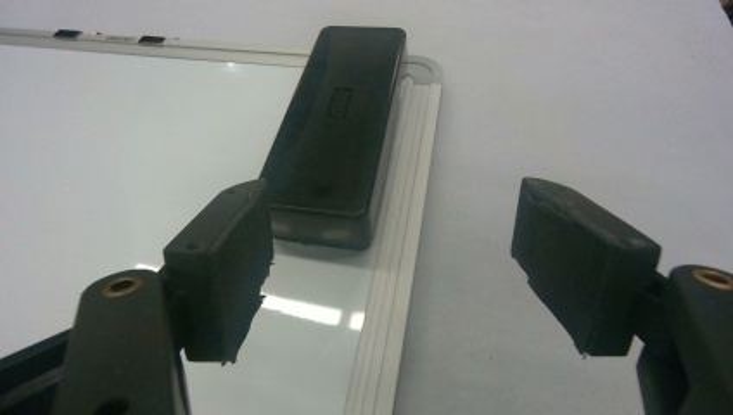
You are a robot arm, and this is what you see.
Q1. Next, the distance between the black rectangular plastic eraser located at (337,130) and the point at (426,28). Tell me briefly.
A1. Somewhere around 15.2 centimeters.

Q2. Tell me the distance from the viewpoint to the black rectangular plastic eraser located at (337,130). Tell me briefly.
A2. Approximately 17.3 centimeters.

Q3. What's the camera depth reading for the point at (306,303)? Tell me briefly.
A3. Approximately 16.2 centimeters.

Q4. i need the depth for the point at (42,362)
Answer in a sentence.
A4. I'd say 6.1 centimeters.

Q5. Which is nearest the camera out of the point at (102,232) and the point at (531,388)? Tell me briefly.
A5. The point at (531,388), it seems.

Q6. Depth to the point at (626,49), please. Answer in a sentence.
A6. It's 25.1 centimeters away.

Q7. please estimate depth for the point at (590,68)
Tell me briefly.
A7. 24.3 centimeters from the camera.

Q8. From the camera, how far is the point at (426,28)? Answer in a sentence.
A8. The camera is 27.6 centimeters from the point at (426,28).

